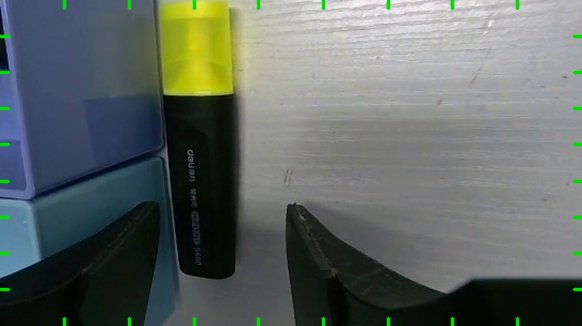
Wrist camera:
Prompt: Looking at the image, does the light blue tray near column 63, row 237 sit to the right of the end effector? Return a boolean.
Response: False

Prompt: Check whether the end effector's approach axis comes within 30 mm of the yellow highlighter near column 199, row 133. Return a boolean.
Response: True

